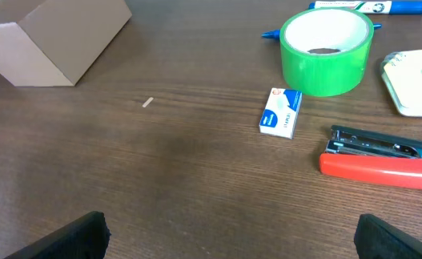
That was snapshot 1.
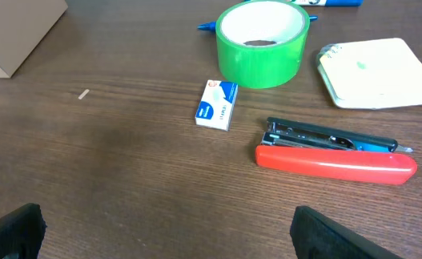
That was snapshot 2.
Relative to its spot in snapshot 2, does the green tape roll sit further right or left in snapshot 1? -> right
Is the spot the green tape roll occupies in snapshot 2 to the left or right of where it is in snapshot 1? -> left
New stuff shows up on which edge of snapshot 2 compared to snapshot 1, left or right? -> right
